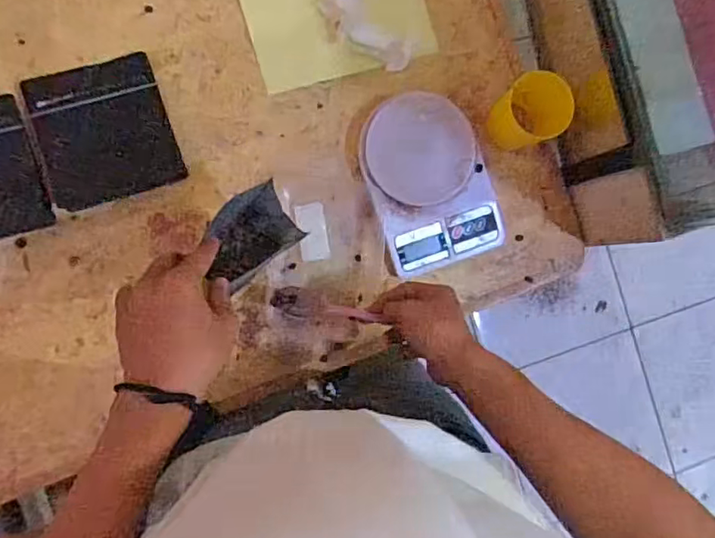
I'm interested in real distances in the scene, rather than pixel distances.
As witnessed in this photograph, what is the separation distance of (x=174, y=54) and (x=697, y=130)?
1.865 feet

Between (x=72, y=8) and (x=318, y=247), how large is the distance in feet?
1.226

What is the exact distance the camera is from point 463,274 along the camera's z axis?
68.6 cm

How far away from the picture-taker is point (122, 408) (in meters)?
0.396

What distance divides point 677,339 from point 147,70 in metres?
1.417

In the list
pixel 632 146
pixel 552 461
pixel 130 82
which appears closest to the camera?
pixel 552 461

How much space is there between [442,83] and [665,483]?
483 mm

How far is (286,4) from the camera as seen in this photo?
2.164 feet

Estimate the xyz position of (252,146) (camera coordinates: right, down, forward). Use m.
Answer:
(-0.120, -0.140, 0.659)

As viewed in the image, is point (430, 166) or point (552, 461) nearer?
point (552, 461)

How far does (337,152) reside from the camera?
0.668m

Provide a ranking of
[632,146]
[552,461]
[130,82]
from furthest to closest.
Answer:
[130,82]
[632,146]
[552,461]

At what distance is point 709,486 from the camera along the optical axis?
158.3 cm

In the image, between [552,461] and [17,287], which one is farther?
[17,287]

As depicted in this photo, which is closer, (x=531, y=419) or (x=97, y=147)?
(x=531, y=419)

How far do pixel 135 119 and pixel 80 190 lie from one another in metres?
0.099

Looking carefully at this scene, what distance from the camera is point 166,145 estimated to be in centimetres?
65.2

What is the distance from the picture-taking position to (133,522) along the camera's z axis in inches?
14.47

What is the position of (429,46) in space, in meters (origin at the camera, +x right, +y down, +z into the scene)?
(0.085, -0.263, 0.676)

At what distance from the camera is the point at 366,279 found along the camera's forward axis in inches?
26.14

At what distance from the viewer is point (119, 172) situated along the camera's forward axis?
2.123ft

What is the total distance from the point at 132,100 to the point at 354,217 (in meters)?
0.278

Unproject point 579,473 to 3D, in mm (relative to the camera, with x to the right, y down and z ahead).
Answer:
(171, 157, 440)
